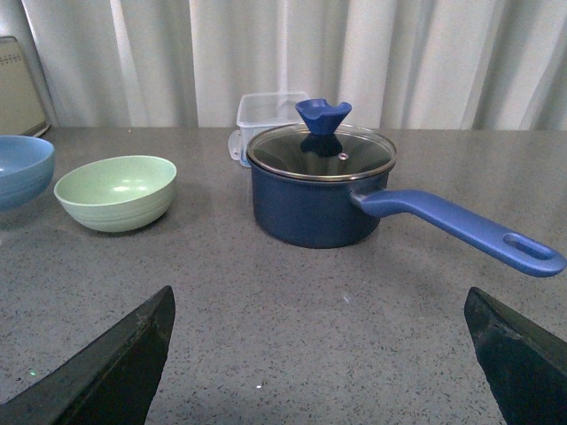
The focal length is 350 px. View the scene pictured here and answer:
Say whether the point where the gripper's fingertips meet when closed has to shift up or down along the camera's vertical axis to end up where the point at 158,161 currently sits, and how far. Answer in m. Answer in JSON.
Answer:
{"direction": "up", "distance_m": 0.096}

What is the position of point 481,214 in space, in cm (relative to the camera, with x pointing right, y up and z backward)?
(26.0, 0.3, -46.1)

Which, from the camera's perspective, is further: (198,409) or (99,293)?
(99,293)

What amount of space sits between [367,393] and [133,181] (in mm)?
392

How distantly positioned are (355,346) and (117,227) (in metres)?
0.28

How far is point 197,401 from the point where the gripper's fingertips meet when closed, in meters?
0.19

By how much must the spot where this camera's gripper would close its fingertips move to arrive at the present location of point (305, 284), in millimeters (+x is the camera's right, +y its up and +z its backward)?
(13, -43, -242)

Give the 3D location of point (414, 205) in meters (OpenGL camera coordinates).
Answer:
(0.108, 0.009, -0.292)

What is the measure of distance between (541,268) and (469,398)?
4.08 inches

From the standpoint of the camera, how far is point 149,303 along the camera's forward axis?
0.09m

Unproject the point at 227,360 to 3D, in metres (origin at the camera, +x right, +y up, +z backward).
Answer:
(-0.044, -0.111, -0.270)

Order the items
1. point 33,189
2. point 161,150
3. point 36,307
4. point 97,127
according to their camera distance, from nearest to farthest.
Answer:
point 36,307 → point 33,189 → point 161,150 → point 97,127

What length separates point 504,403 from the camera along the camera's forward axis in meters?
0.09

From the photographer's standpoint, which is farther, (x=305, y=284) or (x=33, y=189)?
(x=33, y=189)

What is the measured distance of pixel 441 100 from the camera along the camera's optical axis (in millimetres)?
740

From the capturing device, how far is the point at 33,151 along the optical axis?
1.518 feet

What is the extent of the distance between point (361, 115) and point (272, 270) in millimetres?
510

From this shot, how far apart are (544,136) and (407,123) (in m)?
0.27

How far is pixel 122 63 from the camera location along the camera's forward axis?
70.1 centimetres

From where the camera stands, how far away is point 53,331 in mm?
294

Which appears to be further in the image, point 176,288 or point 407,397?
point 176,288

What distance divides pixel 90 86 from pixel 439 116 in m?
0.75

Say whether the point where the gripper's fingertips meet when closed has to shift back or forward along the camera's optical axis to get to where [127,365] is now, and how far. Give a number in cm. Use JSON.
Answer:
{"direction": "back", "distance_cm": 2.6}

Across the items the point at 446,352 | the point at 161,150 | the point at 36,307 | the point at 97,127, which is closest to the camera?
the point at 446,352

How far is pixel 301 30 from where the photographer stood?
670 millimetres

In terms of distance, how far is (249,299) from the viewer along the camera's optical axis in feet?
1.07

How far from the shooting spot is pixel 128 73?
71.2cm
